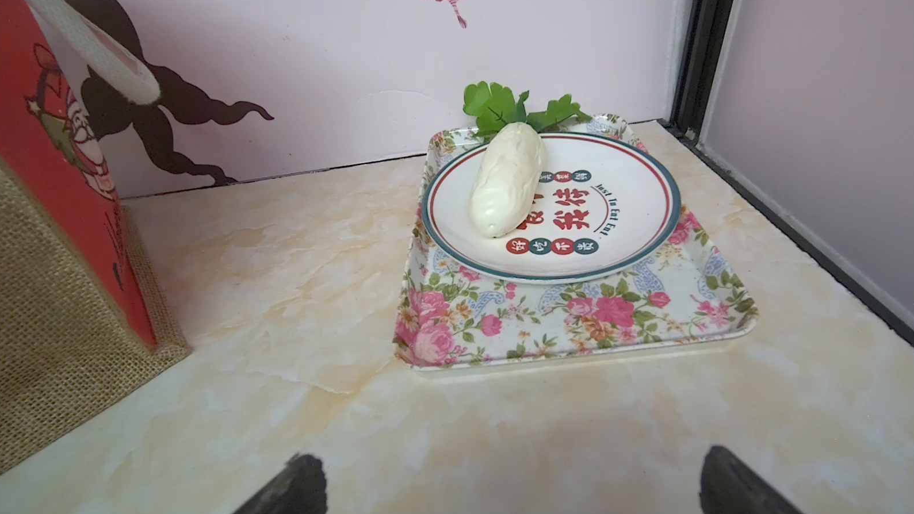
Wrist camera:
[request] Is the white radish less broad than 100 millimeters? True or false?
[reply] true
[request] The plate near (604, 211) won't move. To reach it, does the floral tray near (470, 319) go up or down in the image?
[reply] up
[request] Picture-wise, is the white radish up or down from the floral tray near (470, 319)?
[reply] up
